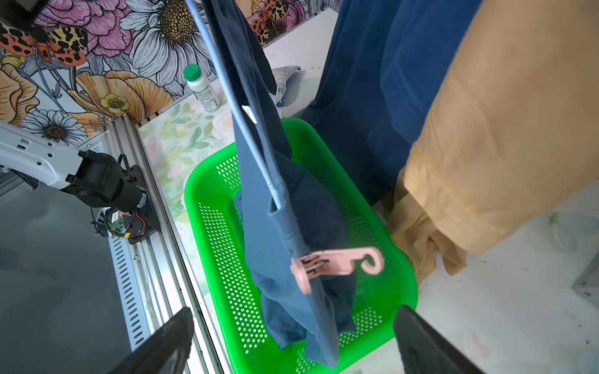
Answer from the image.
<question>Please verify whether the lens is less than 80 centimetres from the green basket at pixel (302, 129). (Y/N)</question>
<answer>Y</answer>
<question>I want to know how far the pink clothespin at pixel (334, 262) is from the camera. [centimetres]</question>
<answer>about 13.1 centimetres</answer>
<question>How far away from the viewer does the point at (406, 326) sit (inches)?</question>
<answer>about 3.3 inches</answer>
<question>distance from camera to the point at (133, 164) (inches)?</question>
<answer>about 21.7 inches</answer>
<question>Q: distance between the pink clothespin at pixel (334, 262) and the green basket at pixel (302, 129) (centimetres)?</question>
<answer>about 31.1 centimetres</answer>
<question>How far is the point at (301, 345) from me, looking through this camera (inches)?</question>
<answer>about 12.1 inches</answer>
